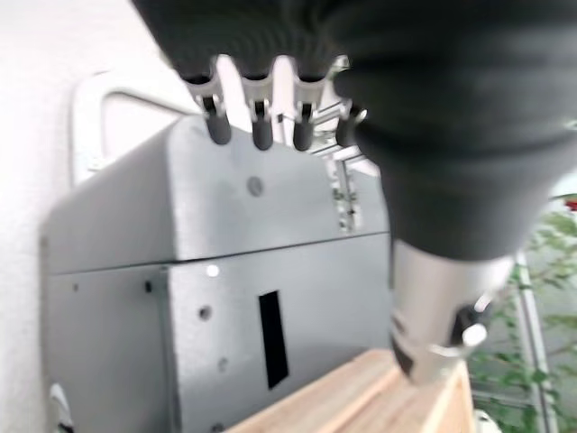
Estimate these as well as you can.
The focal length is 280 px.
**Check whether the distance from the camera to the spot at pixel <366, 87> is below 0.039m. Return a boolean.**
false

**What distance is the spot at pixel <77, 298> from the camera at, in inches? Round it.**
13in

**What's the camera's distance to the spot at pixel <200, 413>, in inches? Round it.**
8in

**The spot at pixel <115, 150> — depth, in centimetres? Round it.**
60cm

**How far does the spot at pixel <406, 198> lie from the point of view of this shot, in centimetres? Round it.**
7cm

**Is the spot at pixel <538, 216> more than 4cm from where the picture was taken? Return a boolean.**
true

